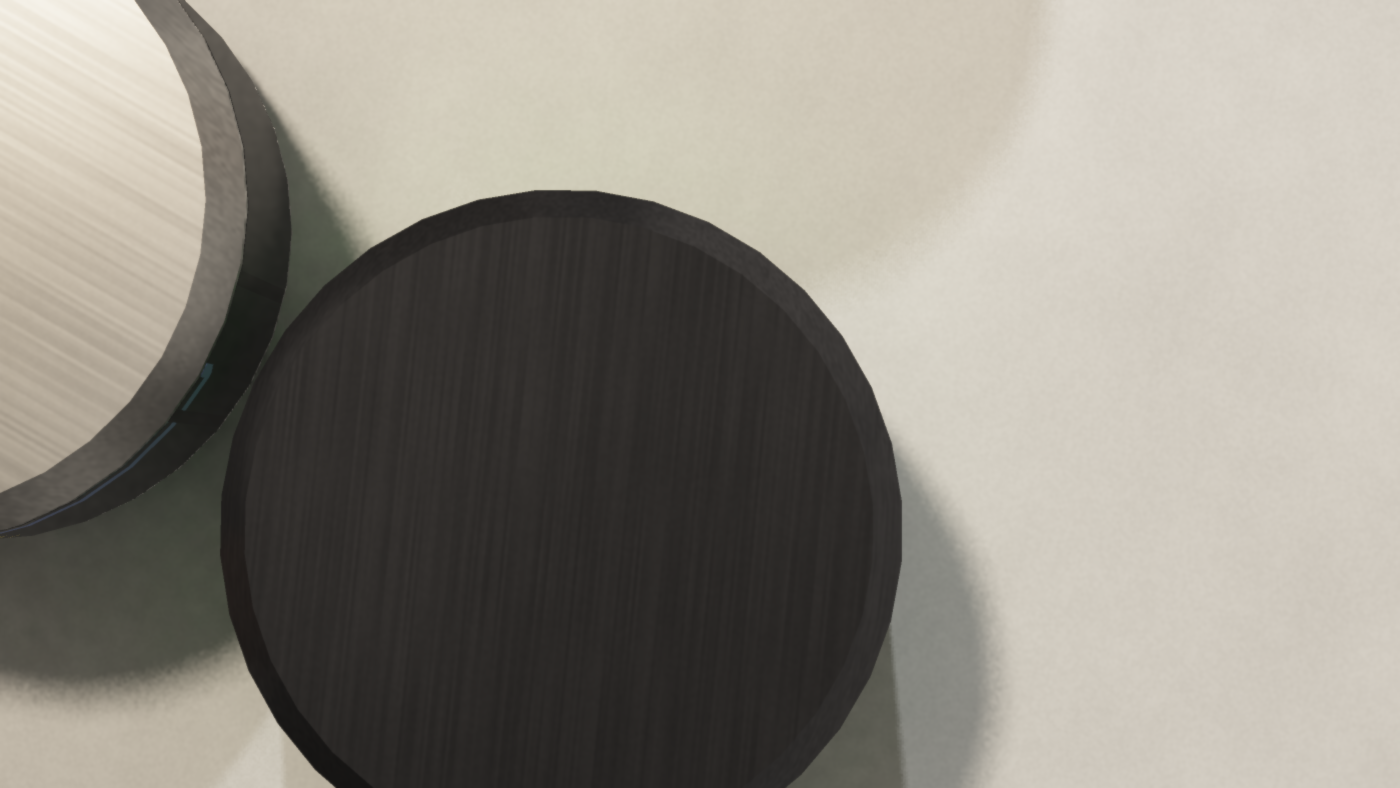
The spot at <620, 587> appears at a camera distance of 22.9 cm.
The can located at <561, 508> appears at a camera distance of 23.0 cm.
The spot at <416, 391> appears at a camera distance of 23.0 cm.
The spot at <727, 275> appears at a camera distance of 23.1 cm.
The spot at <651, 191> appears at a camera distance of 26.7 cm.
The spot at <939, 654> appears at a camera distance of 26.4 cm.
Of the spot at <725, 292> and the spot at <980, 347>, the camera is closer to the spot at <725, 292>.
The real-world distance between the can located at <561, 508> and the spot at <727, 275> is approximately 3.5 cm.
